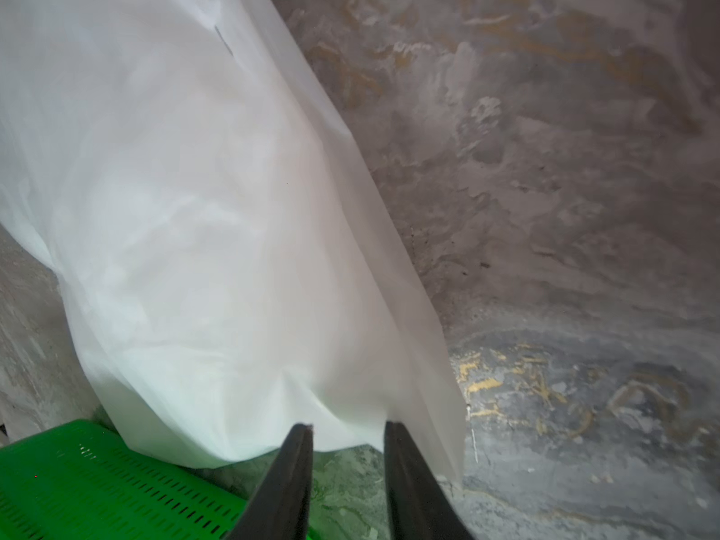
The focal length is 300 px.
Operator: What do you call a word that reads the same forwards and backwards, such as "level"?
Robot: A palindrome
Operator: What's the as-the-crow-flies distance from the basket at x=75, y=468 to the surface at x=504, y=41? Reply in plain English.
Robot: The distance is about 0.369m.
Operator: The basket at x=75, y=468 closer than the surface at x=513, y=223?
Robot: No.
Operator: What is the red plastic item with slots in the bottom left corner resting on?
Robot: The slotted plastic item in that corner is green, not red, and it seems to rest on the grey floor.
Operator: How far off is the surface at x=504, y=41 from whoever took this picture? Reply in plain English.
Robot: Estimated at 0.100m.
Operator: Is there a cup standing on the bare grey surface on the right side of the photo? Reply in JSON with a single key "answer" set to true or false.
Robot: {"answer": false}
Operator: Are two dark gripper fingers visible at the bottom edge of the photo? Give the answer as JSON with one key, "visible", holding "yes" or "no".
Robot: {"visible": "yes"}
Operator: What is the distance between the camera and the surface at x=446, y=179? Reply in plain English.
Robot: I'd estimate 0.117m.
